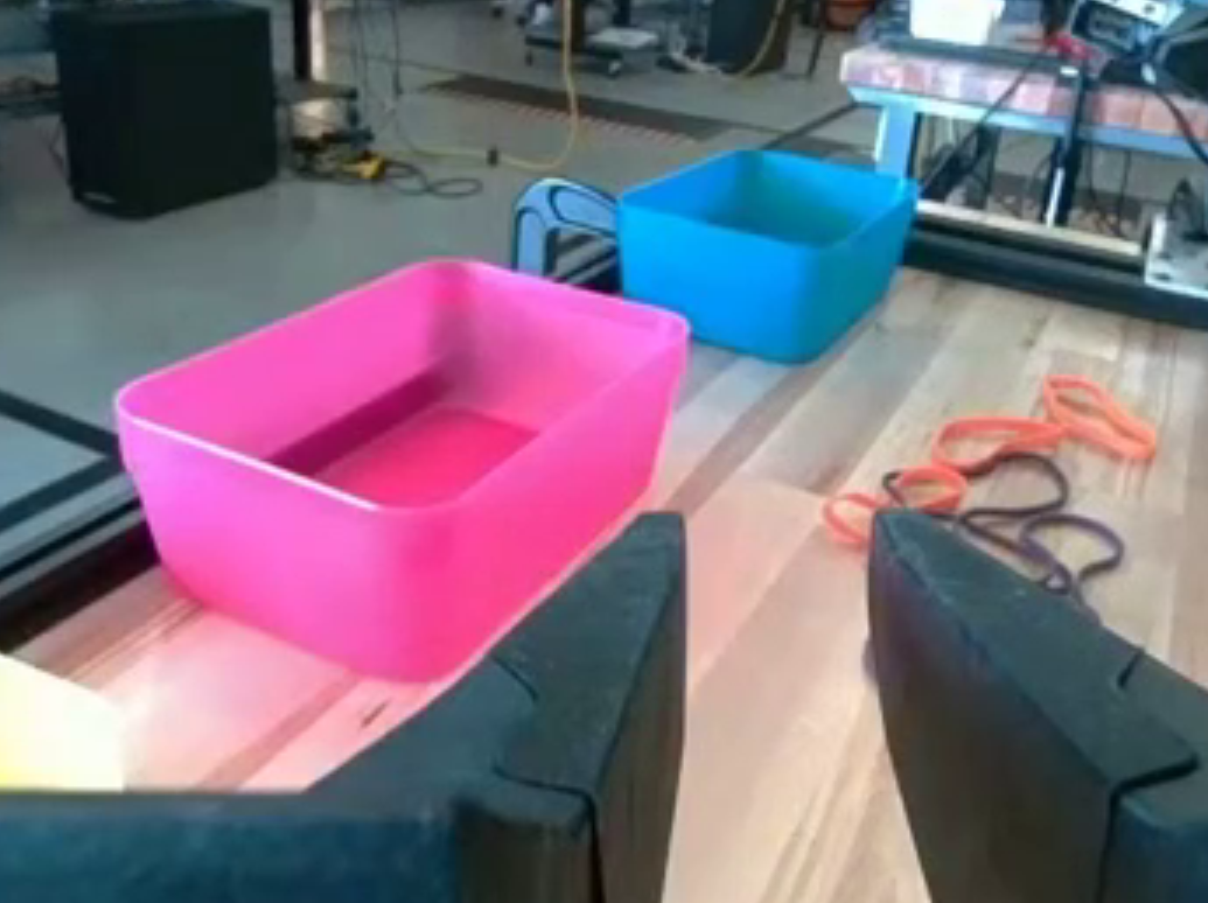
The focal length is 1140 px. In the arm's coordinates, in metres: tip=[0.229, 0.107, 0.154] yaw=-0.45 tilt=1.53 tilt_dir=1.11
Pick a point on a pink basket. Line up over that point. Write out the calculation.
Pink basket: at (386, 460)
Going straight down, the gripper lands: below the picture
Offset right in the picture ≈ -0.119 m
Offset up in the picture ≈ 0.313 m
Picture right, in the arm's axes = (cos(yaw), sin(yaw)) = (cos(-0.45), sin(-0.45)) = (0.900, -0.435)
Picture up, in the arm's axes = (-sin(yaw), cos(yaw)) = (0.435, 0.900)
Move = offset right * picture right + offset up * picture up = -0.119 * (0.900, -0.435) + 0.313 * (0.435, 0.900) = (0.029, 0.333) m
New position = tip + move = (0.229, 0.107) + (0.029, 0.333) = (0.258, 0.440) m
Distance to move = sqrt(0.029^2 + 0.333^2) = 0.334 m
Lined up to begin with (within 0.02 m)? 0.334 >= 0.02, so no
